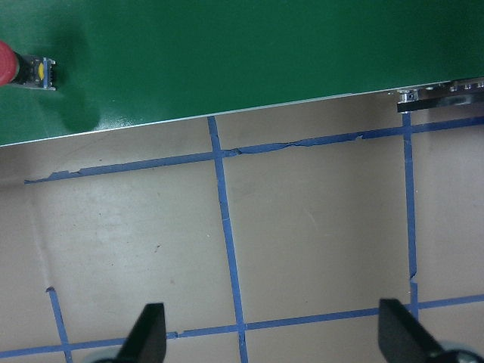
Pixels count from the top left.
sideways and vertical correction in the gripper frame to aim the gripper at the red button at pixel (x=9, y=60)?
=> 20.8cm to the left / 14.3cm up.
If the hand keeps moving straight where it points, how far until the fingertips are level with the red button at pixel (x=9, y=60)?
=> 14.8cm.
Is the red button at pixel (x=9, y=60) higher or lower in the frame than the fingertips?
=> Higher.
